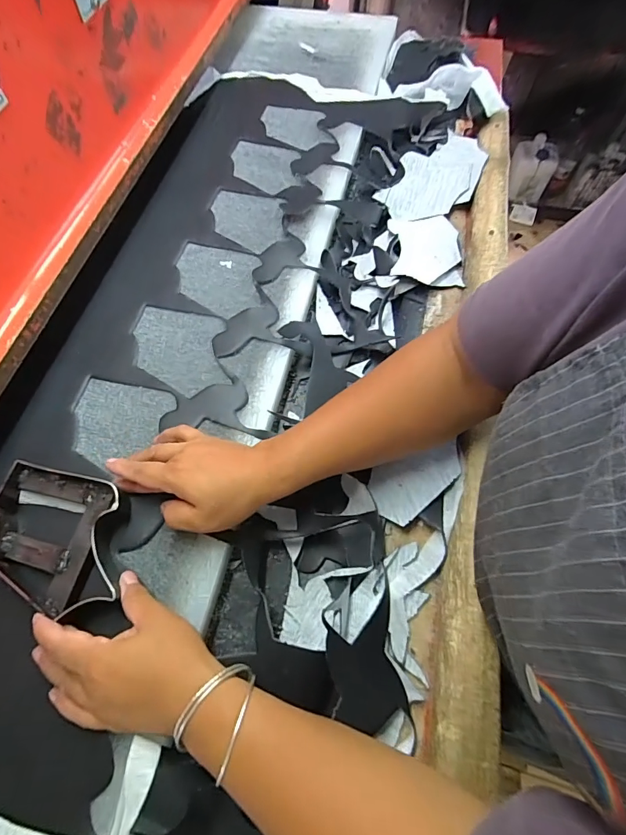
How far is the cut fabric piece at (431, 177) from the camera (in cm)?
59.6
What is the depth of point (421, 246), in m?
0.534
